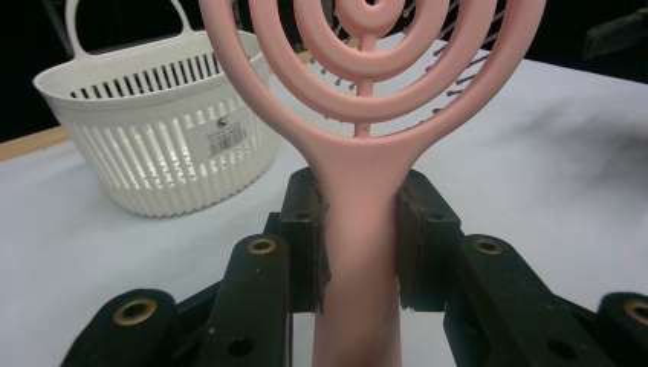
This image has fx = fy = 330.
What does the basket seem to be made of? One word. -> Plastic
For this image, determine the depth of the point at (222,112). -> 9.0 inches
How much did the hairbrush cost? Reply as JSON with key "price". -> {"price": "can't tell from the photo"}
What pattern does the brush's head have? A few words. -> Concentric curved rings
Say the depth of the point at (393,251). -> 3.3 inches
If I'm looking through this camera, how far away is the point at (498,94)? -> 16.4 inches
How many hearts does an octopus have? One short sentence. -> An octopus has three hearts.
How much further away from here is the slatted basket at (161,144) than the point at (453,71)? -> 5.8 inches
